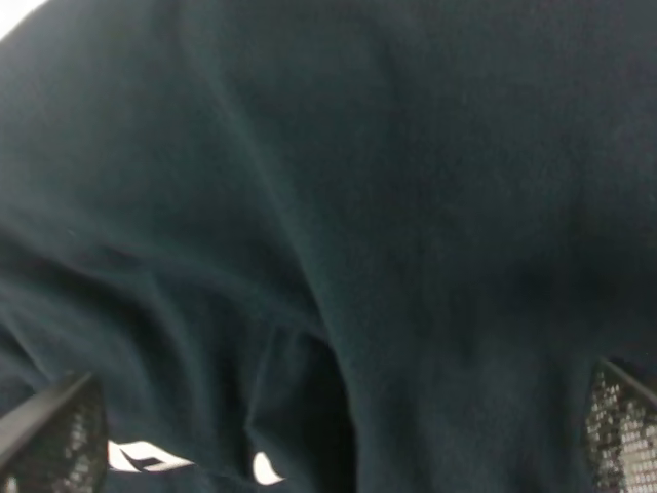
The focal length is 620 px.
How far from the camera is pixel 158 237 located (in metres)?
0.23

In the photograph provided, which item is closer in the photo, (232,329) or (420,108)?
(420,108)

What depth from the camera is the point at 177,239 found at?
22.6 centimetres

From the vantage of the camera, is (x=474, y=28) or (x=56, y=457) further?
(x=474, y=28)

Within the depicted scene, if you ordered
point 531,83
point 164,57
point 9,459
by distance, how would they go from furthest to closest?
point 164,57, point 531,83, point 9,459

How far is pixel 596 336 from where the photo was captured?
7.18 inches

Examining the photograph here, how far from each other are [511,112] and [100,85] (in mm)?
149

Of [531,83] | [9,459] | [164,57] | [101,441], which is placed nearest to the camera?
[9,459]

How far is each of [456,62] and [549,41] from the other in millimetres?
25

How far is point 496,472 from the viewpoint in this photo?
18.7 cm

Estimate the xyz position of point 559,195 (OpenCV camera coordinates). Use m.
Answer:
(0.064, -0.014, 0.177)

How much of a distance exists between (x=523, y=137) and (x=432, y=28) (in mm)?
40

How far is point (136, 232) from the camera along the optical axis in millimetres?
231

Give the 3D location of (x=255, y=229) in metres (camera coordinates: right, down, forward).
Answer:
(-0.027, -0.006, 0.219)

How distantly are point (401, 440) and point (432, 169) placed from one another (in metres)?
0.08

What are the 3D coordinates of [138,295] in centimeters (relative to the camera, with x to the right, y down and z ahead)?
(-7.9, 2.0, 25.9)

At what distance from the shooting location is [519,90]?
0.569 feet

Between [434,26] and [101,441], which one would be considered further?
[434,26]

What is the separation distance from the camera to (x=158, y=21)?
0.727ft

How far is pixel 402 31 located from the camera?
0.592ft

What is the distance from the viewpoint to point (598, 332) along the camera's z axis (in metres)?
0.18

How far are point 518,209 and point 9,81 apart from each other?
0.20 m

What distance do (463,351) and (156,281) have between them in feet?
0.42
